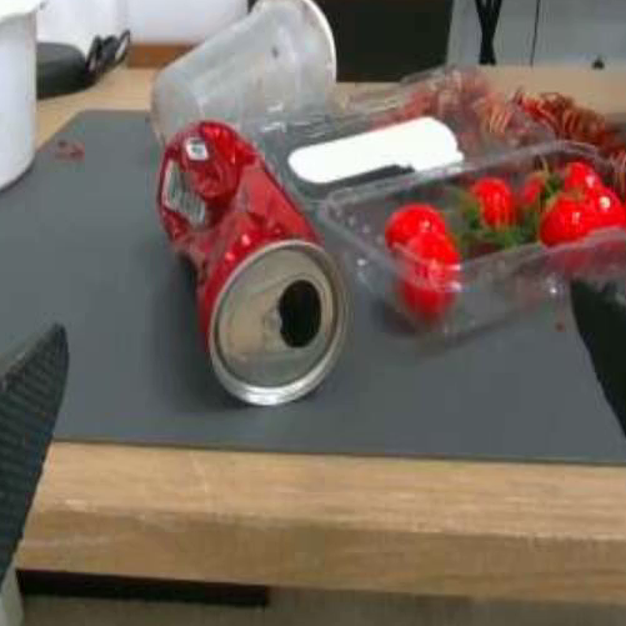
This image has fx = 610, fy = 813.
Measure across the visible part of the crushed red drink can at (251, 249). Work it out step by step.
True span: about 13.3 cm
Edge pixels: (206, 122), (303, 395)
Span in the image = sqrt((303 - 206)^2 + (395 - 122)^2) = 290 px
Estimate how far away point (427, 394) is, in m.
0.242
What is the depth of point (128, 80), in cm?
71.2
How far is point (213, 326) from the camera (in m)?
0.219
